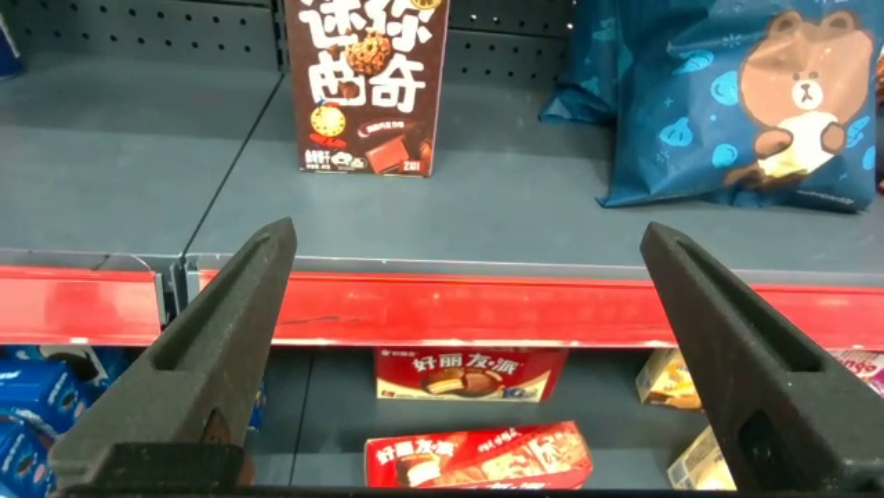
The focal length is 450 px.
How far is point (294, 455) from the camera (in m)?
0.59
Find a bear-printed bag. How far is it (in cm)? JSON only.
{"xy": [747, 123], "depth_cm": 28.1}
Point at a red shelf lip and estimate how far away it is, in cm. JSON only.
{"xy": [65, 305], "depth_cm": 22.6}
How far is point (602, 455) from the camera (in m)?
0.62
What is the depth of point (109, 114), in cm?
34.9
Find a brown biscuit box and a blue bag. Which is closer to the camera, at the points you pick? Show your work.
Brown biscuit box: pixel (366, 43), depth ≈ 25.9 cm
Blue bag: pixel (584, 97), depth ≈ 42.2 cm
Compare the depths: 25.9 < 42.2
Closer: brown biscuit box
